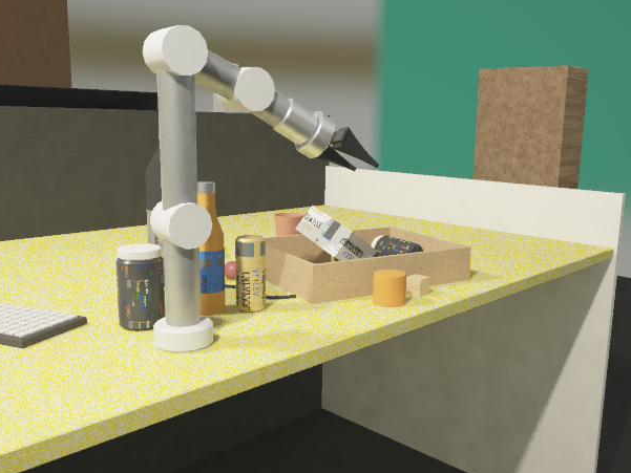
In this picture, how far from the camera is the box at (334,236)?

1327 mm

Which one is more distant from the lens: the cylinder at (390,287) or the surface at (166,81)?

the cylinder at (390,287)

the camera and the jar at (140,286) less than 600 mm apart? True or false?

false

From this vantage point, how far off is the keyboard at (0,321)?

1058 mm

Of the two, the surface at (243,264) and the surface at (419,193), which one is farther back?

the surface at (419,193)

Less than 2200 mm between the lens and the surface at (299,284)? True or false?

true

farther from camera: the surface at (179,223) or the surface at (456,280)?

the surface at (456,280)

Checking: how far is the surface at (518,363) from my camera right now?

2070 mm

